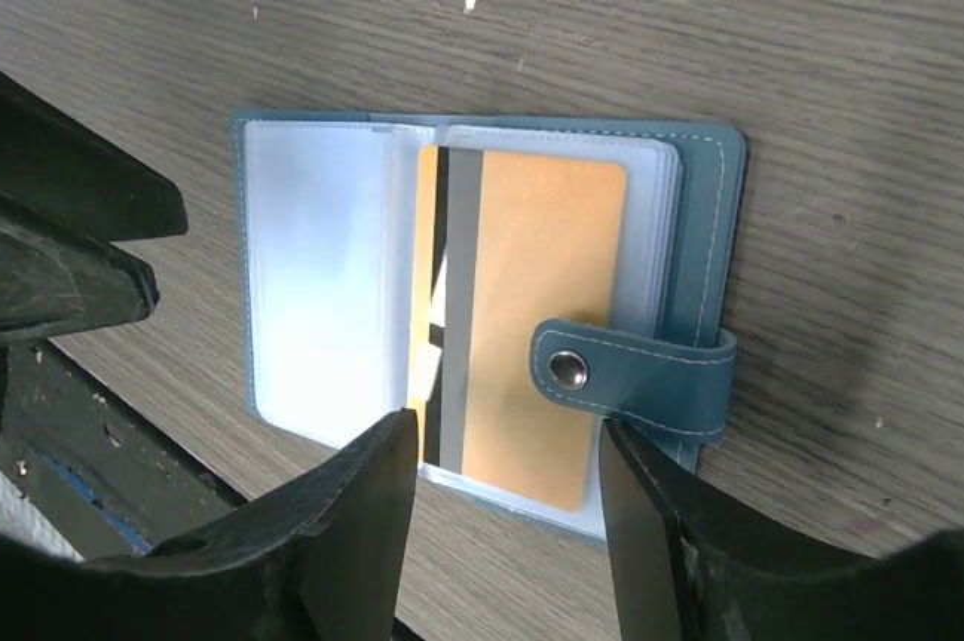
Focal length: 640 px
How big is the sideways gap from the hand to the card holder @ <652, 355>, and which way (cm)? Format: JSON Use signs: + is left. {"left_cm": -3.1}
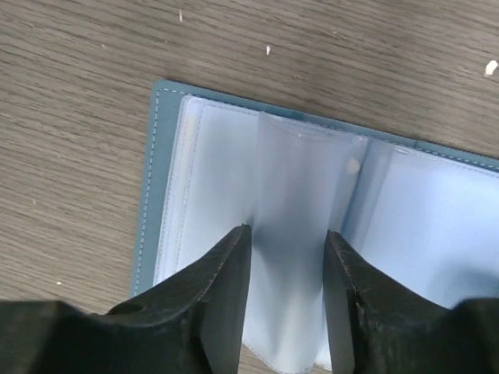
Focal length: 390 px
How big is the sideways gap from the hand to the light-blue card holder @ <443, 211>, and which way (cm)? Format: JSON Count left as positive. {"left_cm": -6.0}
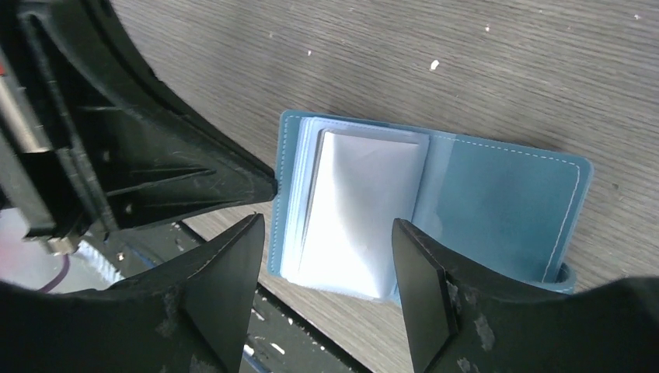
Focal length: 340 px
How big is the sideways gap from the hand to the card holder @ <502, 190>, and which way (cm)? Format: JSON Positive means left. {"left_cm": -8.0}
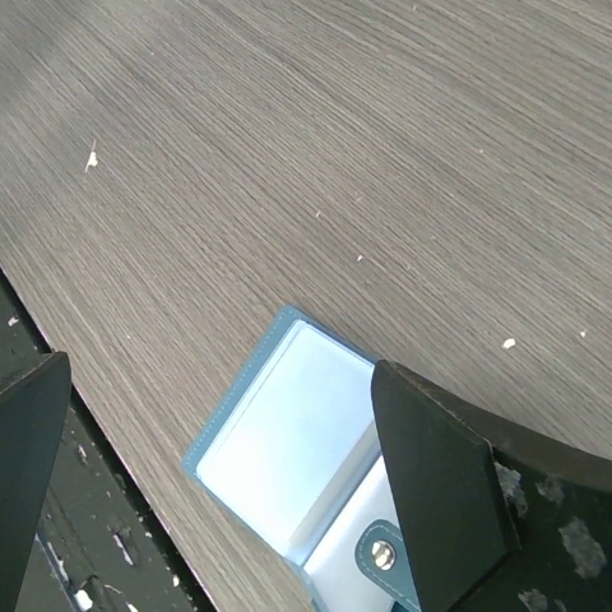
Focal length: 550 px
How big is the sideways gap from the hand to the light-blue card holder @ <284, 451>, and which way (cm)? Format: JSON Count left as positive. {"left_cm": -3.1}
